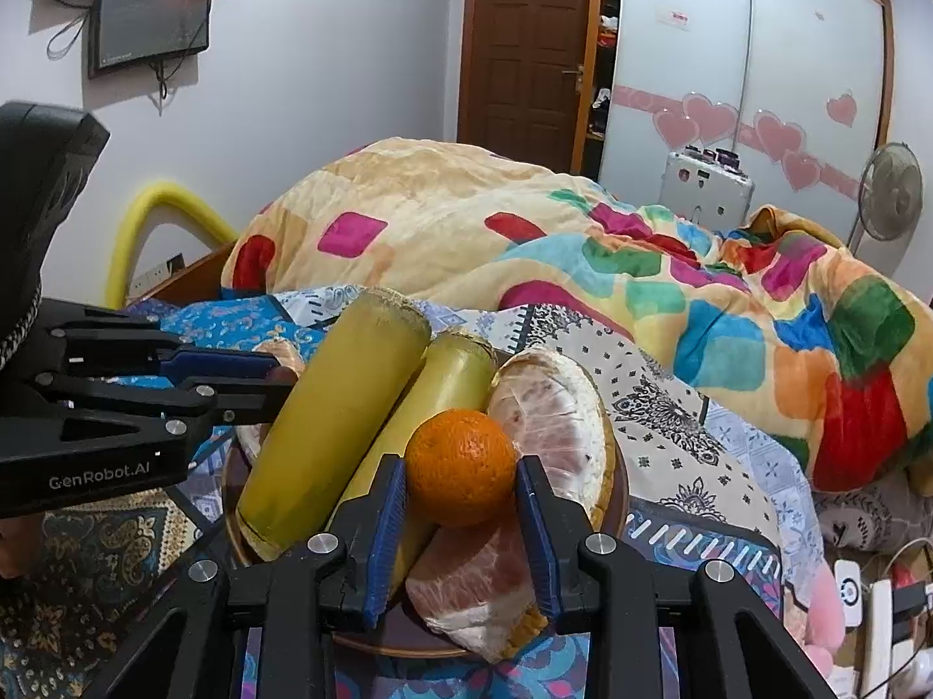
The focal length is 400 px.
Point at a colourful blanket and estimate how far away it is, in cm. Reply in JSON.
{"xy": [769, 317], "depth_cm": 43.0}
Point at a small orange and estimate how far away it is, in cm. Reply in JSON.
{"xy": [462, 461], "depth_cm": 10.8}
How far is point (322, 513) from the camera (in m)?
0.14
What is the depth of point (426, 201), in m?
0.60
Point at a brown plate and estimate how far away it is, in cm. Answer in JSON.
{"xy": [401, 634], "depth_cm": 11.8}
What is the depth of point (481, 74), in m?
2.07
